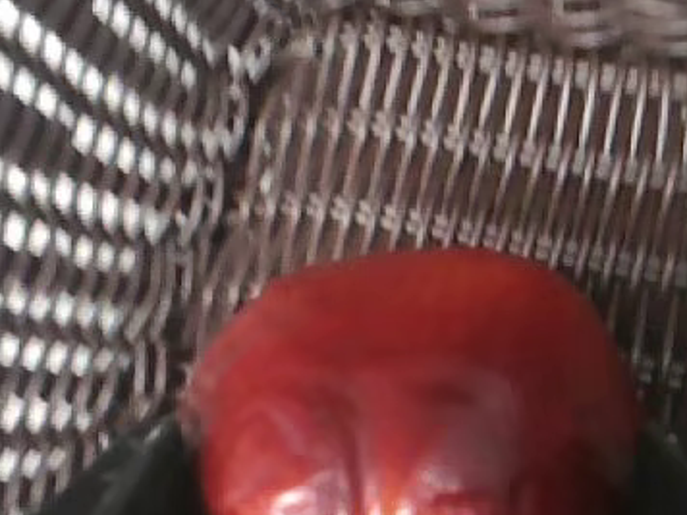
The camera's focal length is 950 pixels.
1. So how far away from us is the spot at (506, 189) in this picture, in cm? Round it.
21
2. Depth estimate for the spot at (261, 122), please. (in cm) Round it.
22
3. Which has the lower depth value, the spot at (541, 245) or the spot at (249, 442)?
spot at (249, 442)
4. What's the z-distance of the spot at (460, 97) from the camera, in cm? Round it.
22
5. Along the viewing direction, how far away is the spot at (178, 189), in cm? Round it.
22
